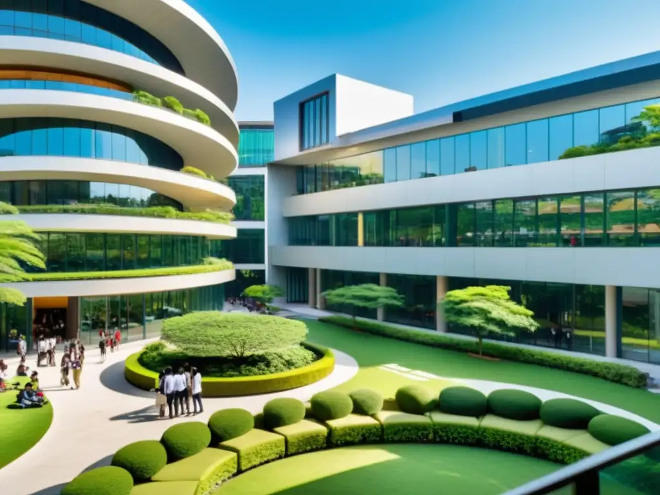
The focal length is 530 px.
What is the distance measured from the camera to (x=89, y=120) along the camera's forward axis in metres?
36.2

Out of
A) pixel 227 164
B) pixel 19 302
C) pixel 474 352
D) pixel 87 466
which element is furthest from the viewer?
pixel 227 164

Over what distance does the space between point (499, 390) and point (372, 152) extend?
102 feet

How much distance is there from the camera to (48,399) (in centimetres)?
2269

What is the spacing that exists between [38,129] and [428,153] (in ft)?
90.3

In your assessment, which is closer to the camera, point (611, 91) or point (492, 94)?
point (611, 91)

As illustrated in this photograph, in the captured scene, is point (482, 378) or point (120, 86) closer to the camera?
point (482, 378)

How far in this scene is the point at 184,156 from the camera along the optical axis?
4672 cm

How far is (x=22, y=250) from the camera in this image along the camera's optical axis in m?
22.2

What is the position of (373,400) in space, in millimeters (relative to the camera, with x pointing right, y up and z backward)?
(1507, -5302, -18500)

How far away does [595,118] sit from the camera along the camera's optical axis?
3127 centimetres

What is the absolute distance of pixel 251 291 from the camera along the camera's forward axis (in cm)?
4969

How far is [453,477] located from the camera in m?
14.9

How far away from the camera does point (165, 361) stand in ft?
86.6

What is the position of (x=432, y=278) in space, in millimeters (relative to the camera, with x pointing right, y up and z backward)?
(7992, -2395, -41781)

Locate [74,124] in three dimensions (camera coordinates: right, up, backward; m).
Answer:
(-17.18, 8.25, -35.91)

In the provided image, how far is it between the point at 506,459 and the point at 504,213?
22520 millimetres

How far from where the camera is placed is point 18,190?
116 ft

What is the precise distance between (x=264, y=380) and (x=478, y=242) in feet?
66.6

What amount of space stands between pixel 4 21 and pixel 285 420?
32344 mm

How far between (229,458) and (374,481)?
404 centimetres

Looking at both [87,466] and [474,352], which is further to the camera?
[474,352]

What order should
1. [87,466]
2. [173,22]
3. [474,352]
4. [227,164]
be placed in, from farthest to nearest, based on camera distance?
[227,164] > [173,22] > [474,352] > [87,466]
